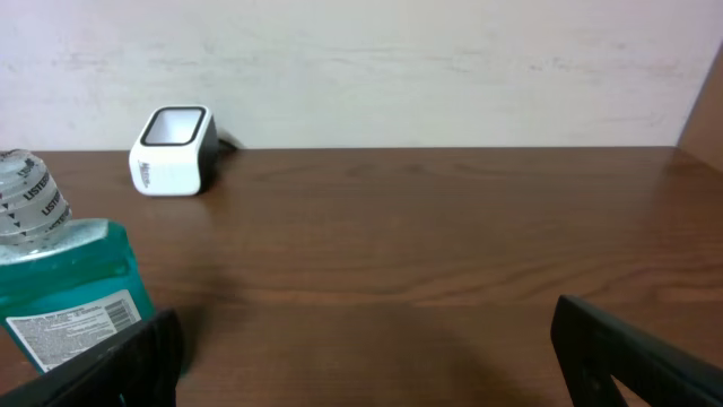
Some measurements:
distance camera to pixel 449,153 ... 58.3 centimeters
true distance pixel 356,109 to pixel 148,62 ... 31.6 centimeters
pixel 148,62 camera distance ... 53.9 centimeters
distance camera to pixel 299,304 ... 31.5 centimeters
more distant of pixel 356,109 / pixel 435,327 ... Pixel 356,109
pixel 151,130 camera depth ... 48.0 centimeters
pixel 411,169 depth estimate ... 53.7 centimeters
